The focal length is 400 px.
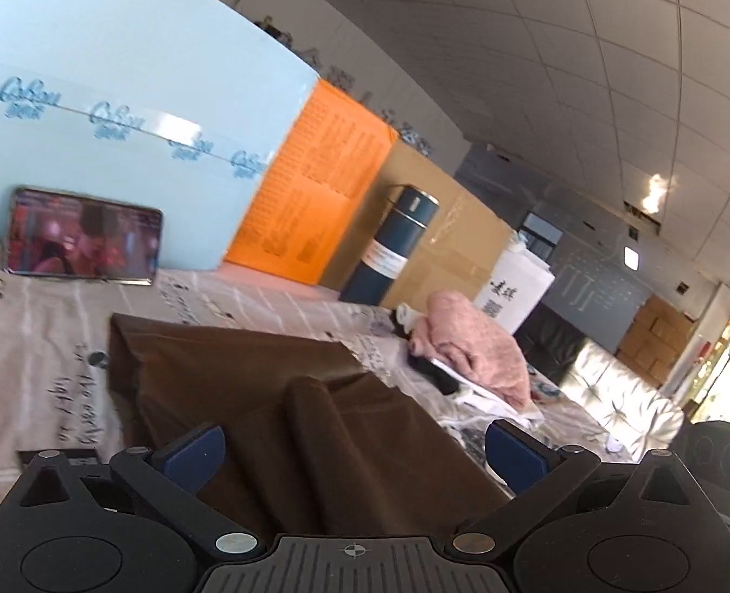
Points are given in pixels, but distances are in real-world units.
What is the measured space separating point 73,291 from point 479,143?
6.067m

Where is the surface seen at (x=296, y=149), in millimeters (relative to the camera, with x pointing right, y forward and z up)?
(-93, 524, 202)

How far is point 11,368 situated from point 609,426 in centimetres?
202.6

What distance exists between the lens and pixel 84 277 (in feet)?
0.945

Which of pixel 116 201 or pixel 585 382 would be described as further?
pixel 585 382

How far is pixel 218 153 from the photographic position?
15.21 inches

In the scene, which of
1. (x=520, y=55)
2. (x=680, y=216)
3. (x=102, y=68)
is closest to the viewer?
(x=102, y=68)

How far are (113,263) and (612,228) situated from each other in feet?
18.861

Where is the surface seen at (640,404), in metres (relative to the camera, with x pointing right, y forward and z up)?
(1.291, 1.514, -0.474)

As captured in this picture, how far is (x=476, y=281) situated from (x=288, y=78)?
63.8 centimetres

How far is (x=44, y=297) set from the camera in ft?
0.743

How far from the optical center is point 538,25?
2135mm

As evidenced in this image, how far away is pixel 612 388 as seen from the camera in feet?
5.336

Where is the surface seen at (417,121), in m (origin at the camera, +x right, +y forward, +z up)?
(0.686, 4.862, 2.273)

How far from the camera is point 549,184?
5.148 m

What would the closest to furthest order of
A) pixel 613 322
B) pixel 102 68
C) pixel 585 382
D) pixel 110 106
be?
pixel 102 68 → pixel 110 106 → pixel 585 382 → pixel 613 322

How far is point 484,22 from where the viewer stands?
98.22 inches

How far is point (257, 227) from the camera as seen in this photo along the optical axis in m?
0.552

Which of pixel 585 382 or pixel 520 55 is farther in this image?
pixel 520 55

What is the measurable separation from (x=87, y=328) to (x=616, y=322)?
559.3 cm

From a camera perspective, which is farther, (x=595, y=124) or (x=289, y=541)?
(x=595, y=124)

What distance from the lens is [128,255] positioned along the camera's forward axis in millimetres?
330

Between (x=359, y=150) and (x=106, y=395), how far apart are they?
0.492 metres
